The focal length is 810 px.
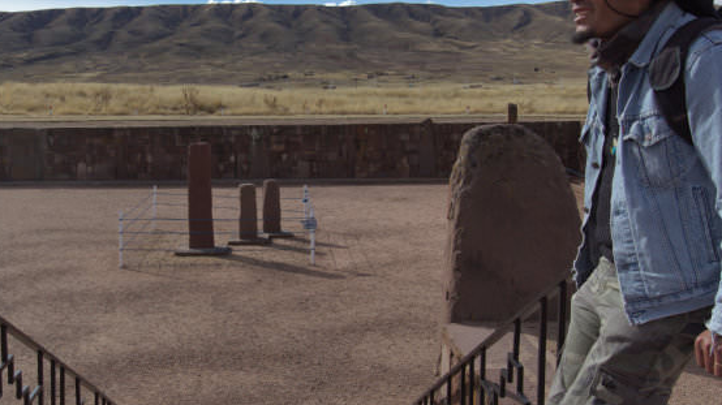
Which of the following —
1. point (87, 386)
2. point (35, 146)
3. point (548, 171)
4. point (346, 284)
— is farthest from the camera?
point (35, 146)

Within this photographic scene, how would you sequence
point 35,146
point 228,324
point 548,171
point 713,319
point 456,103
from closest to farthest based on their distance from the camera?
point 713,319 → point 548,171 → point 228,324 → point 35,146 → point 456,103

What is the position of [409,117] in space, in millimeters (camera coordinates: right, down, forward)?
(1770, -3171, 30725)

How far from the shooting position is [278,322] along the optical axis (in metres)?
8.55

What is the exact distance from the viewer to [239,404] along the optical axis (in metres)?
6.55

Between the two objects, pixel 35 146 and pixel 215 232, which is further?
pixel 35 146

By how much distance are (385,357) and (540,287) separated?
1.74m

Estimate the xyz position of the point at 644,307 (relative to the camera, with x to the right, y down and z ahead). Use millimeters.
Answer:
(646, 243, 1974)

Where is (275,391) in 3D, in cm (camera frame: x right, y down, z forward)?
(-73, 159, 683)

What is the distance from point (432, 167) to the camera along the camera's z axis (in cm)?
1867

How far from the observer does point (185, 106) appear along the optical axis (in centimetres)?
3553

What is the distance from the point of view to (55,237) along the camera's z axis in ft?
39.2

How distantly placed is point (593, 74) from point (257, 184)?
15.8m

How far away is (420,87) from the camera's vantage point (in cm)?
5935

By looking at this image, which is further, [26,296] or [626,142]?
[26,296]

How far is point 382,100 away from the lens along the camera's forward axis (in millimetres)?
41104

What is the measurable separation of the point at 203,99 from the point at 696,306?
125 feet

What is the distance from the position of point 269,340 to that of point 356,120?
2219 cm

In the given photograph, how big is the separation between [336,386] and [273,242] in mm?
5414

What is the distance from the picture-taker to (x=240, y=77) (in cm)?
7437

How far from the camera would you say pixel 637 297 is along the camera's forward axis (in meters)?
1.98

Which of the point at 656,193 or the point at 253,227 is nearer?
the point at 656,193

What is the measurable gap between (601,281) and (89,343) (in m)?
6.40
